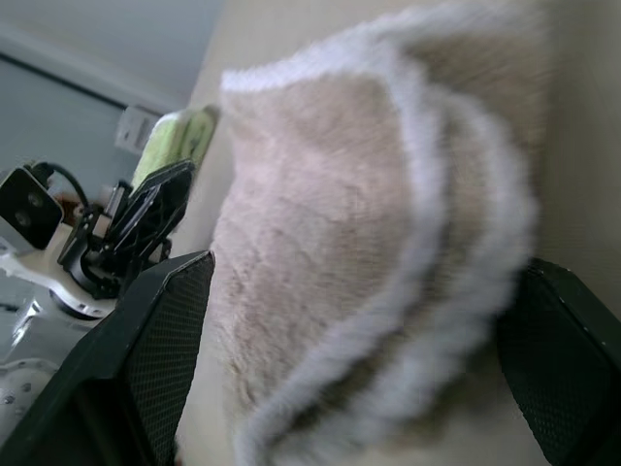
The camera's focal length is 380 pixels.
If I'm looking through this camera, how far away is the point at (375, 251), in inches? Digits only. 3.2
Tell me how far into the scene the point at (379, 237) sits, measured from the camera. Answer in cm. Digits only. 8.0
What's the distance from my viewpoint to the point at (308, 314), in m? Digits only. 0.091
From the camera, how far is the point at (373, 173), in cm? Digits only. 8.6
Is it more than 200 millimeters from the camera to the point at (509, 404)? No.
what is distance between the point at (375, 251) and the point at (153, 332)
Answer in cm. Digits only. 4.5
